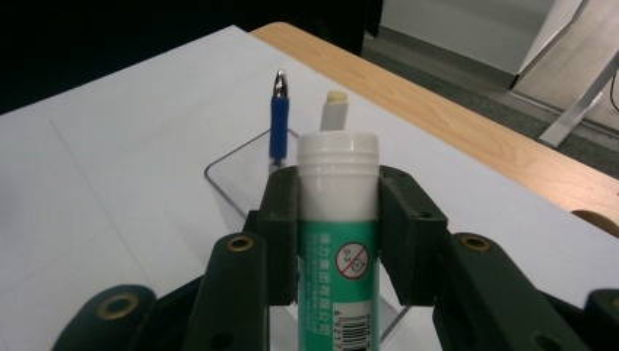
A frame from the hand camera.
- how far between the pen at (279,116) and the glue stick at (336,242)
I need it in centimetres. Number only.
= 12.2
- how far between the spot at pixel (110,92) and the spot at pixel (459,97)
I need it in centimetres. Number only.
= 145.3
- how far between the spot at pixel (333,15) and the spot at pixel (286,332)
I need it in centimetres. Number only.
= 143.4
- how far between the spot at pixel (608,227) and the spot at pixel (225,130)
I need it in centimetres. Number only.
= 39.2
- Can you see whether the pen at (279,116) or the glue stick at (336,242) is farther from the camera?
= pen
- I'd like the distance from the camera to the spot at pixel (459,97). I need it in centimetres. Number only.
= 147.2
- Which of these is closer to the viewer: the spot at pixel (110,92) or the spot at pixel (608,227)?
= spot at pixel (608,227)
